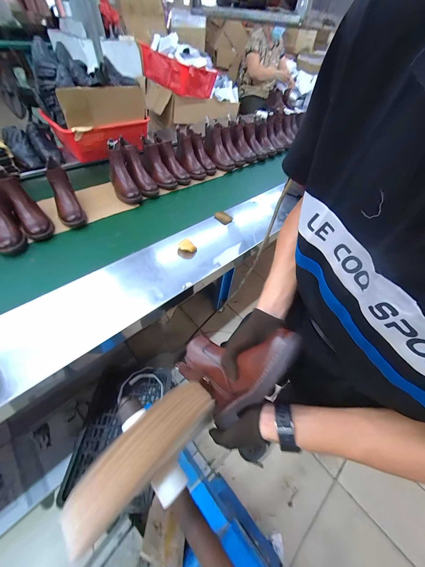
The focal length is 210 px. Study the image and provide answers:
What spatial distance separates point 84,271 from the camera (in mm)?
845

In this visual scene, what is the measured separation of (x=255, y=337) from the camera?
0.356 m

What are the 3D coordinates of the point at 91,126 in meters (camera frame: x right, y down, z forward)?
(-0.532, -0.690, 0.912)

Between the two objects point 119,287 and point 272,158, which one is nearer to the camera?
point 119,287

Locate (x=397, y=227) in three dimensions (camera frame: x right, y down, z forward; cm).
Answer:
(16.0, -4.9, 17.9)

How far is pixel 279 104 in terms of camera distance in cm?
162.0

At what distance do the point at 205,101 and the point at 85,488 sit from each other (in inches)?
75.28

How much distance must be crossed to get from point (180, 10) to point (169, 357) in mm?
2339

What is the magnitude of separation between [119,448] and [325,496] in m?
1.189

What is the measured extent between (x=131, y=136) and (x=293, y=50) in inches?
78.89

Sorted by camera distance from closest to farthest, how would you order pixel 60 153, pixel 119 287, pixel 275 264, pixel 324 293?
pixel 324 293 < pixel 275 264 < pixel 119 287 < pixel 60 153

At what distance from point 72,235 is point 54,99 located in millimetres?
657

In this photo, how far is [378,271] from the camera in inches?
8.00

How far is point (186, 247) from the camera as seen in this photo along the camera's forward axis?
72.3 cm

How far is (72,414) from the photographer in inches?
39.97

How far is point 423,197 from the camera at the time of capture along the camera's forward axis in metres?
0.158

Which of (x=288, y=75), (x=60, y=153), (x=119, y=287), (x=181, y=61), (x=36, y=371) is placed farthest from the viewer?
(x=288, y=75)

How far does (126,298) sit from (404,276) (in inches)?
22.74

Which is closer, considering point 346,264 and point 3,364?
point 346,264

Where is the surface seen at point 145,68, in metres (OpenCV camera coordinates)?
(-0.403, -1.299, 1.254)

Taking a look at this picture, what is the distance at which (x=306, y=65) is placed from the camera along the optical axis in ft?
6.424

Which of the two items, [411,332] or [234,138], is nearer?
[411,332]

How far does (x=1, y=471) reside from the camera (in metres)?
0.859
